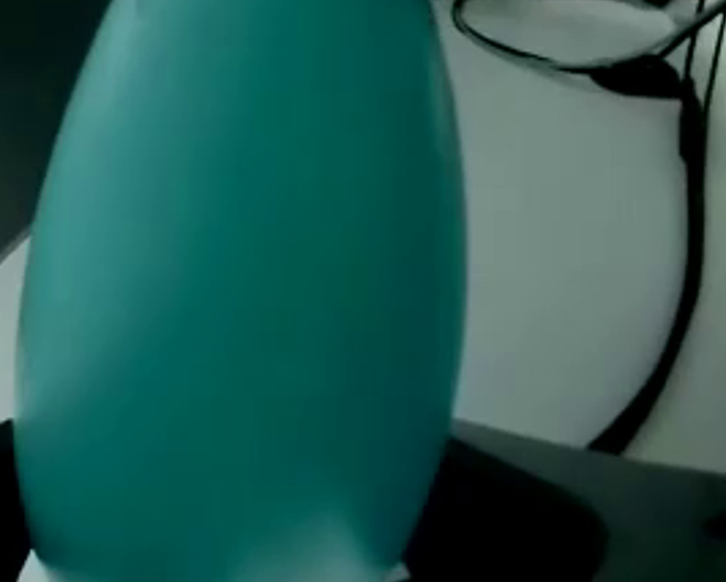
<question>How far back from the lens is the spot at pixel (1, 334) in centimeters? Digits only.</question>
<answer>24.1</answer>
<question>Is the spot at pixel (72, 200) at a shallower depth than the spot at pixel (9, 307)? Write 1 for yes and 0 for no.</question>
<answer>1</answer>
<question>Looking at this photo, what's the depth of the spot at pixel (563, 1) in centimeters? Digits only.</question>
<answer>34.5</answer>
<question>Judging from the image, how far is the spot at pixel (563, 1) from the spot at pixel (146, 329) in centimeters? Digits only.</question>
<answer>46.2</answer>
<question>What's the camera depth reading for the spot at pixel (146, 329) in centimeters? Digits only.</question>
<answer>4.9</answer>
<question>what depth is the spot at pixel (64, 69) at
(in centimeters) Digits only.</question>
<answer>25.2</answer>
